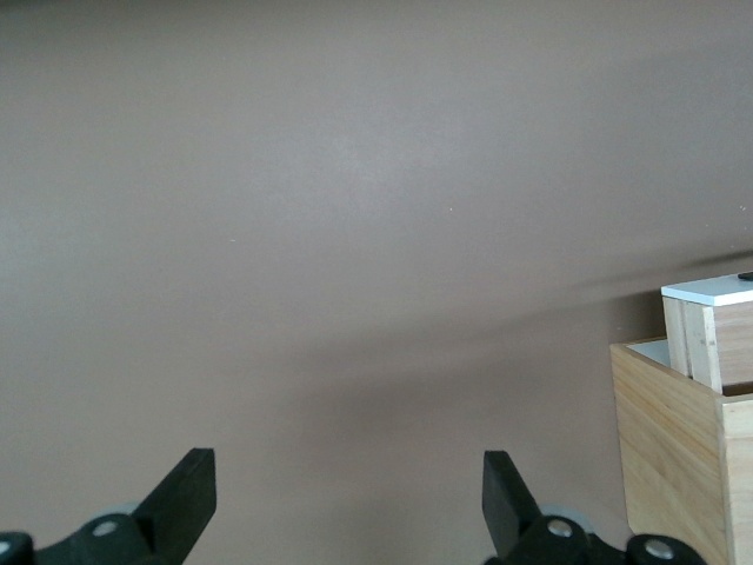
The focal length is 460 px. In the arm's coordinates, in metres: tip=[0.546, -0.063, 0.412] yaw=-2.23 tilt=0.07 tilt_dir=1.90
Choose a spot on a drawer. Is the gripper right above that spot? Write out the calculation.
Drawer: at (711, 324)
Spot straight below the gripper: (385, 286)
Gap right in the image ≈ 0.296 m
Gap up in the image ≈ -0.013 m
Image right, in the arm's axes = (cos(yaw), sin(yaw)) = (cos(-2.23), sin(-2.23)) = (-0.612, -0.790)
Image up, in the arm's axes = (-sin(yaw), cos(yaw)) = (0.790, -0.612)
Move = gap right * image right + gap up * image up = 0.296 * (-0.612, -0.790) + (-0.013) * (0.790, -0.612) = (-0.191, -0.226) m
Goal = tip + move = (0.546, -0.063) + (-0.191, -0.226) = (0.355, -0.289) m
Length of the move = sqrt((-0.191)^2 + (-0.226)^2) = 0.296 m
Lined up (within 0.02 m)? 0.296 >= 0.02, so no
